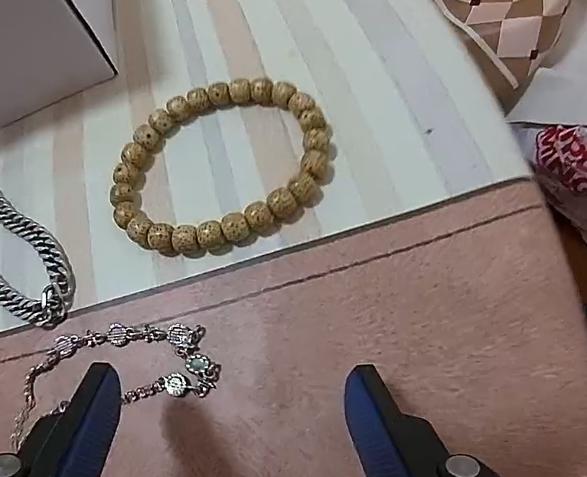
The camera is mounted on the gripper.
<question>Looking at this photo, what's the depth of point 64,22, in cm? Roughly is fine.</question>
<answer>16 cm</answer>
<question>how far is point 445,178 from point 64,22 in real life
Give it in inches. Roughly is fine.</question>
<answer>6 in</answer>
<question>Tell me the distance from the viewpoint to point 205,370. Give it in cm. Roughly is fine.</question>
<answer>14 cm</answer>
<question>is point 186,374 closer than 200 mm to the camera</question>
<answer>Yes</answer>
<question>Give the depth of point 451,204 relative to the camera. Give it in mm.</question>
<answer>153 mm</answer>
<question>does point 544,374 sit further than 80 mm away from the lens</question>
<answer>Yes</answer>
